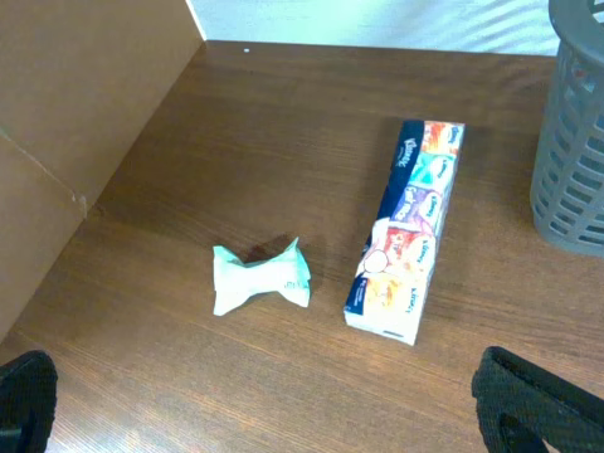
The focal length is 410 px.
Prompt: Hey, how wide's the colourful long box?
Response: 2.6 inches

